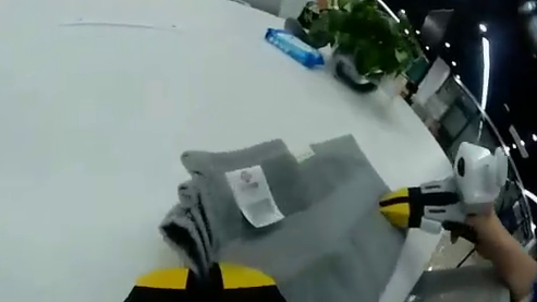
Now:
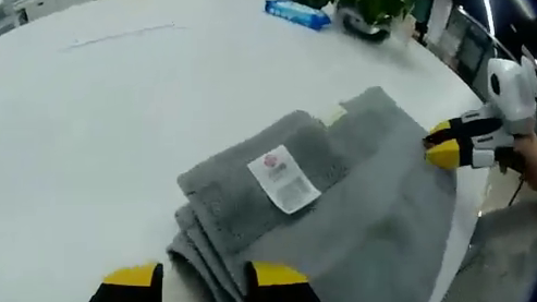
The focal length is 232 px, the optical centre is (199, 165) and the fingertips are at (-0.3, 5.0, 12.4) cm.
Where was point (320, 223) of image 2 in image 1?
[279, 243]
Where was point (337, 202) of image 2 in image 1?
[295, 228]
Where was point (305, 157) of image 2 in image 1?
[276, 182]
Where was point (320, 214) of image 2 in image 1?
[280, 235]
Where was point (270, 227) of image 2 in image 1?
[235, 236]
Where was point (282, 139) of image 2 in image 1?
[260, 160]
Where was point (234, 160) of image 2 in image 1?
[217, 165]
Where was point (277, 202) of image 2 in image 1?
[247, 214]
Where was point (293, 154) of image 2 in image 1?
[266, 176]
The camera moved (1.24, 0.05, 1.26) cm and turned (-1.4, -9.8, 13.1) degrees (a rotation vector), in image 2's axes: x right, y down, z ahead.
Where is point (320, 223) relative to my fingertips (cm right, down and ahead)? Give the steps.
Match in image 1: (279, 243)
Lens distortion: too large to triangulate
Depth by eye ≈ 12.8 cm
Right of the camera ≈ 7.6 cm
Down from the camera ≈ 3.6 cm
From the fingertips = (right, down, depth) - fingertips = (7.6, 3.6, 12.8) - (-0.3, 5.0, 12.4) = (7.9, -1.4, 0.4) cm
Between the fingers? no
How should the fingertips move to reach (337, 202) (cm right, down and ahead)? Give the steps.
Match in image 1: (295, 228)
Lens distortion: too large to triangulate
Depth by eye ≈ 13.4 cm
Right of the camera ≈ 9.2 cm
Down from the camera ≈ 2.5 cm
From the fingertips = (right, down, depth) - fingertips = (9.2, 2.5, 13.4) - (-0.3, 5.0, 12.4) = (9.5, -2.5, 1.0) cm
Between the fingers? no
